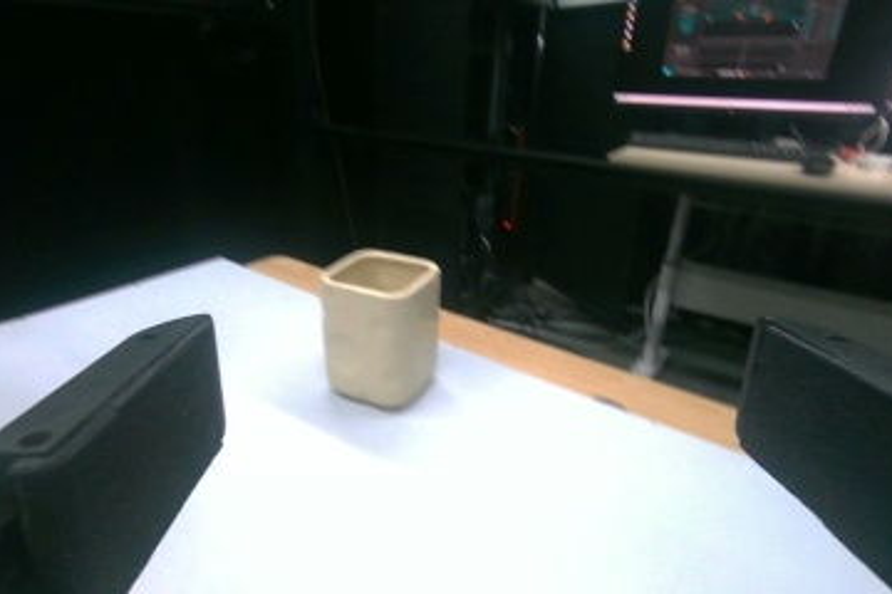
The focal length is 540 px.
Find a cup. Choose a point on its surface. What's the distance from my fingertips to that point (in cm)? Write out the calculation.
Where the fingertips would meet: at (460, 327), depth ≈ 11.2 cm
Cup: at (380, 325), depth ≈ 41.2 cm
Forward = object depth - fingertip depth = 41.2 - 11.2 = 30.0 cm
Right of the fingertips ≈ -3.8 cm
Down from the fingertips ≈ 1.6 cm
Distance = sqrt(forward^2 + right^2 + down^2) = sqrt(30.0^2 + (-3.8)^2 + 1.6^2) = 30.3 cm
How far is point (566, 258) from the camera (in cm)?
205.0
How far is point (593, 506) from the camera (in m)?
0.360
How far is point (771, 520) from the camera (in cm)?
35.2
